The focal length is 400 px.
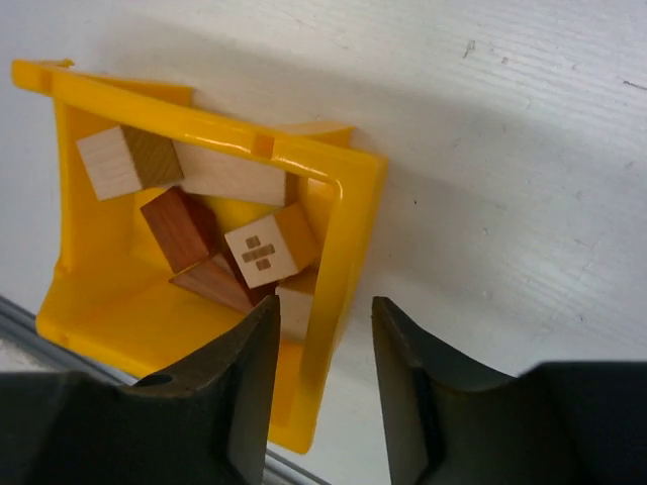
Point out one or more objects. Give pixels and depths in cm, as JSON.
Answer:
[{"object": "yellow bin", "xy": [349, 217], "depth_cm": 11.6}]

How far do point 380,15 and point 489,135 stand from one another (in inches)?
2.71

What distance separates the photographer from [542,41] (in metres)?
0.151

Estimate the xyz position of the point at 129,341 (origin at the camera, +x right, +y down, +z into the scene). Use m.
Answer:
(-0.093, 0.043, 0.182)

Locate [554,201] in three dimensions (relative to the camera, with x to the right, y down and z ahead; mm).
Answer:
(94, -20, 167)

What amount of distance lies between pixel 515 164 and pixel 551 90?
31mm

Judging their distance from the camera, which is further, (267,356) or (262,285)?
(262,285)

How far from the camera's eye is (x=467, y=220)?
181mm

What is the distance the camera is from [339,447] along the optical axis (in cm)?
24.8

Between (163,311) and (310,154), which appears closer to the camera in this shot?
(310,154)

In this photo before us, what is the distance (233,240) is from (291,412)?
8.1 centimetres

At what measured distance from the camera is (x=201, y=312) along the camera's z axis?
20.8cm

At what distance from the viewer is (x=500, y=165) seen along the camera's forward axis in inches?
6.68

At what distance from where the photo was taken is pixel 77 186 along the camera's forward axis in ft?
0.640

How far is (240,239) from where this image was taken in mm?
185

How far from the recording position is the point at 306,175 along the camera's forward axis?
116 mm

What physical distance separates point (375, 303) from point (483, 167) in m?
0.083

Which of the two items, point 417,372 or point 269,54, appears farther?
point 269,54
